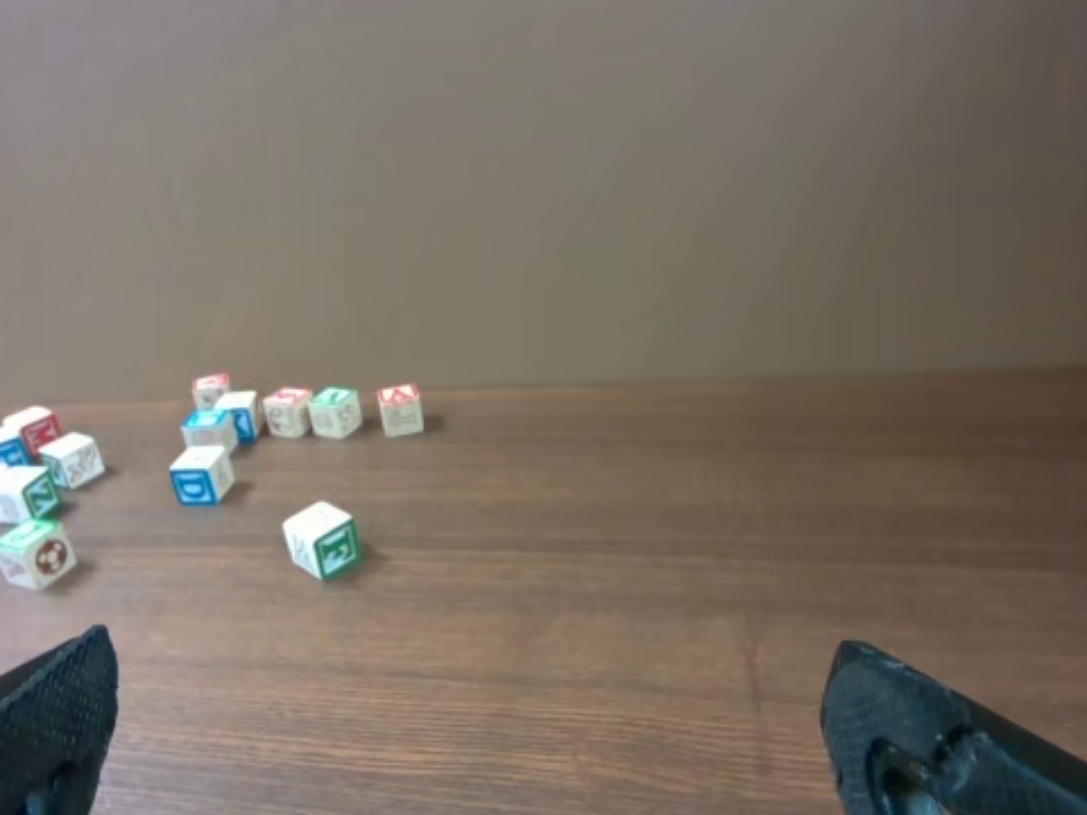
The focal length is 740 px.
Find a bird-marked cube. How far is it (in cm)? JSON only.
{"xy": [202, 476], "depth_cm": 50.5}
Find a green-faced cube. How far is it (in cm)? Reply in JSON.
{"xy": [21, 494], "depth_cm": 50.2}
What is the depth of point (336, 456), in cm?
56.3
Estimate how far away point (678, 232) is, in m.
0.577
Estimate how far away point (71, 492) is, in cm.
55.1
